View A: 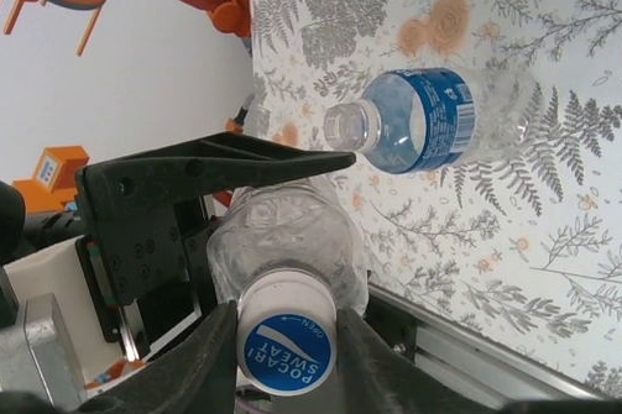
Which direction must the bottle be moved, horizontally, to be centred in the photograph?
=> left
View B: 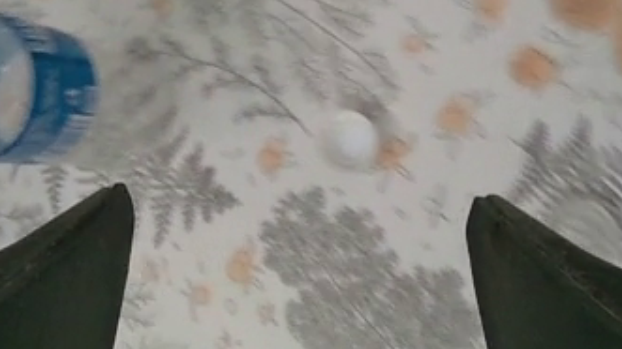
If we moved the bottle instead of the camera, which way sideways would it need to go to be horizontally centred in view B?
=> right
